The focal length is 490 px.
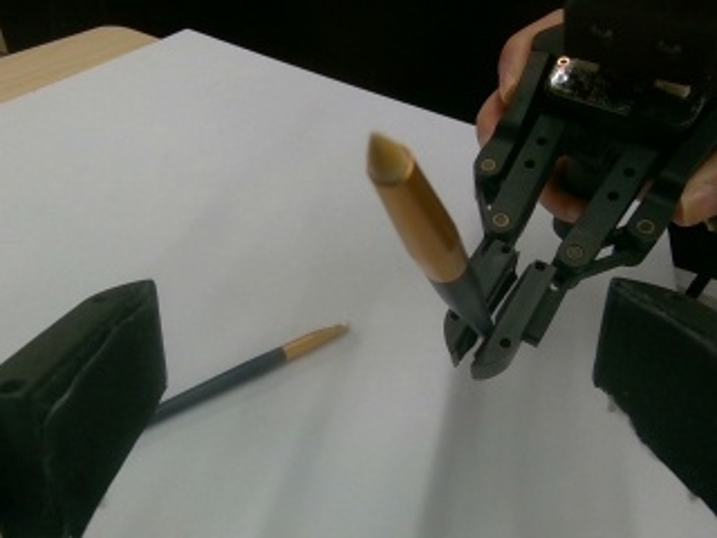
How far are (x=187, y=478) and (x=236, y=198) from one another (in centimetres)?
18.7

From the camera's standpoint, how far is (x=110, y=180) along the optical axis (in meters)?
0.309

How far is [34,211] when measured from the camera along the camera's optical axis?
0.897 feet

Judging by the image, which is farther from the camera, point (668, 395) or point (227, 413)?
point (227, 413)

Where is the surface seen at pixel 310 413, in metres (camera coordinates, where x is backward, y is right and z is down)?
(-0.221, -0.022, 0.066)

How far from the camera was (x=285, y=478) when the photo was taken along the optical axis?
0.197 m

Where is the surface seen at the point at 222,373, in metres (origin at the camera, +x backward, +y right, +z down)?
(-0.220, -0.062, 0.048)

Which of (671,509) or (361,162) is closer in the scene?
(671,509)

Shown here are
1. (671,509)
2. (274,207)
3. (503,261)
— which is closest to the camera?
(503,261)

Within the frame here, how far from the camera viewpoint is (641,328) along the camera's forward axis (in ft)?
0.274

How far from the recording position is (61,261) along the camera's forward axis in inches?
9.91

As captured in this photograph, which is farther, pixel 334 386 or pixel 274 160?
pixel 274 160

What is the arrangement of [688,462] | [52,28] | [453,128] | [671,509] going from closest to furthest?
[688,462]
[671,509]
[453,128]
[52,28]

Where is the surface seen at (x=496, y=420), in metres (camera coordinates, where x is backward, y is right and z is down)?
(-0.241, 0.067, 0.074)

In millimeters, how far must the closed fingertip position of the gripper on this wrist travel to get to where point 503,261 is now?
63

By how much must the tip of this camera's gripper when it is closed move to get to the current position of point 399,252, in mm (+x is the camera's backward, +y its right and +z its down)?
(-202, 23, -18)

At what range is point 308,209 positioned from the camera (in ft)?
1.077

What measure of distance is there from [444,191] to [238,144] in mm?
163

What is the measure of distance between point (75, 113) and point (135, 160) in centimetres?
8.0

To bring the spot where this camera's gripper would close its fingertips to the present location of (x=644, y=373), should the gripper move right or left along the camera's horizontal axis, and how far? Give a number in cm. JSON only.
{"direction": "right", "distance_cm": 4.4}

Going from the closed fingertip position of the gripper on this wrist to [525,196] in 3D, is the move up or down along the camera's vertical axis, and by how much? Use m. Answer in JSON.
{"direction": "up", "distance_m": 0.032}

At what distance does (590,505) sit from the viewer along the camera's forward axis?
0.219 meters

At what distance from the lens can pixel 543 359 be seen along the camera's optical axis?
10.86 inches

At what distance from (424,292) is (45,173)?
9.91 inches

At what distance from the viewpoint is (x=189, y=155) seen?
1.134ft

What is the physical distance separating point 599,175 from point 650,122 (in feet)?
0.115

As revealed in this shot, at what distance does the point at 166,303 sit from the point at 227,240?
0.194ft
